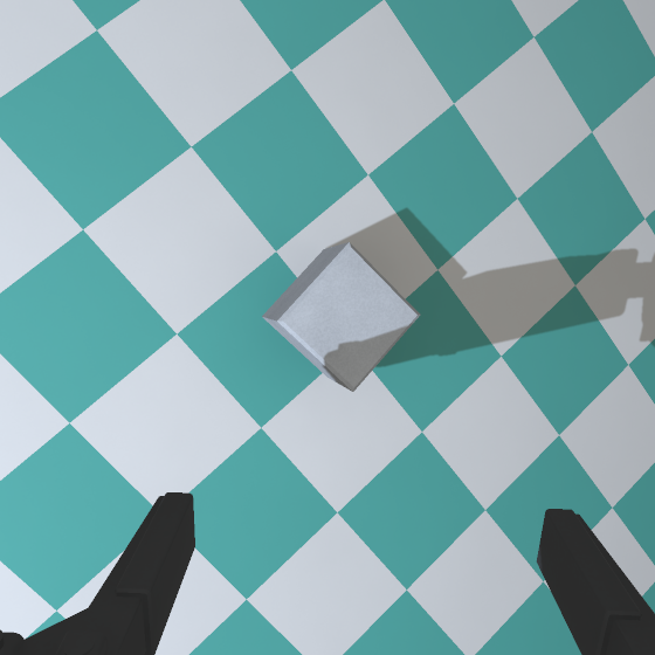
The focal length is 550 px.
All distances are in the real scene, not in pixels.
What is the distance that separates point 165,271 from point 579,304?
189 millimetres

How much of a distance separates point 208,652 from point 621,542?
20.5 centimetres

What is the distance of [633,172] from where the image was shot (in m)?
0.263

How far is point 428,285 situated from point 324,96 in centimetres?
9.0

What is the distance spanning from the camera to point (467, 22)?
0.235 m

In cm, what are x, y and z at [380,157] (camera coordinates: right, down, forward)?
(2.2, -7.1, 22.9)

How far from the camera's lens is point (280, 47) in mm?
215

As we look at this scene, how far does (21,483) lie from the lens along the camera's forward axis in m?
0.200

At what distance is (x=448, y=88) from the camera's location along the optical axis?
23.5 cm

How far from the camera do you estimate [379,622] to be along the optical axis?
24.3 centimetres

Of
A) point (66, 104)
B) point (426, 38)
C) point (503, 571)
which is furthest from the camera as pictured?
point (503, 571)

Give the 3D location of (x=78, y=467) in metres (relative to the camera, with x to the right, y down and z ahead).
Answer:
(-0.094, 0.053, 0.205)

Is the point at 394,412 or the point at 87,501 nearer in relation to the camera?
the point at 87,501

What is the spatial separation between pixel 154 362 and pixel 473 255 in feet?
0.469

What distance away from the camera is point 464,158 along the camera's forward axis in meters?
0.239

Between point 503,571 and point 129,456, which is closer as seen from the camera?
point 129,456

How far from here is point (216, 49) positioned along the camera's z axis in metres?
0.209
